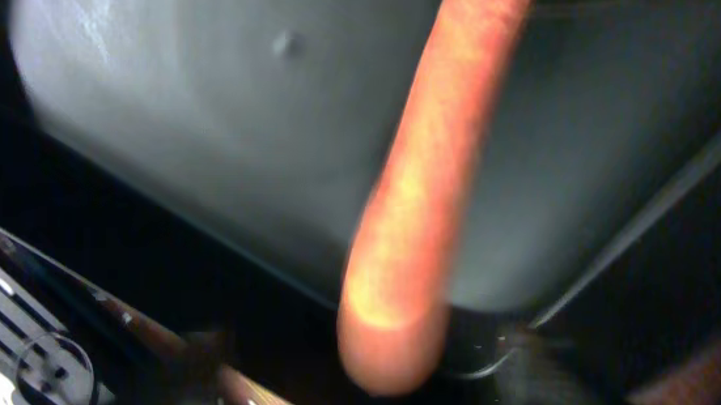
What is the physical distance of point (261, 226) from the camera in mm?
171

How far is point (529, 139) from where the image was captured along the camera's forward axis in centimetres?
13.1

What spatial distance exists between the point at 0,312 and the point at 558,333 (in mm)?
255

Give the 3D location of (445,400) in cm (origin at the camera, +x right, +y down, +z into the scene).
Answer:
(3.3, 7.7, 16.5)

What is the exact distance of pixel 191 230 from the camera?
17.9 cm

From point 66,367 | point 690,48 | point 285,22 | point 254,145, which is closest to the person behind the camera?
point 690,48

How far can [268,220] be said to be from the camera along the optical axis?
169 mm

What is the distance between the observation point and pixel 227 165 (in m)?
0.16

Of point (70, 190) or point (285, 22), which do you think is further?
point (70, 190)

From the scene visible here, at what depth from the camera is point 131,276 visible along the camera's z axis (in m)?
0.16

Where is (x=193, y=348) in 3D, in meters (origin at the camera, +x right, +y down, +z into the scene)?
(-0.031, 0.027, 0.079)

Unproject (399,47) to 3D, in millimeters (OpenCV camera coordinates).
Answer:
(12, -48, 130)

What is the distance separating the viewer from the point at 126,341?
0.21m

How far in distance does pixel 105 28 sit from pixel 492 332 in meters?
0.18

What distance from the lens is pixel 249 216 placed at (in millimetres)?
171

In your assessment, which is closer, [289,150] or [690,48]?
[690,48]

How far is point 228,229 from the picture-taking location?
0.578 feet

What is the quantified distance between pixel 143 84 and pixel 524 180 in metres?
0.14

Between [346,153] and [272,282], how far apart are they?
2.56 inches

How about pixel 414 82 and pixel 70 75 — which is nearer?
pixel 414 82

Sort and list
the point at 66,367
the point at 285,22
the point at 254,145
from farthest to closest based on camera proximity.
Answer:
1. the point at 66,367
2. the point at 254,145
3. the point at 285,22

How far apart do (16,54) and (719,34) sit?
240 millimetres

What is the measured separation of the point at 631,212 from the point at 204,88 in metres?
0.15
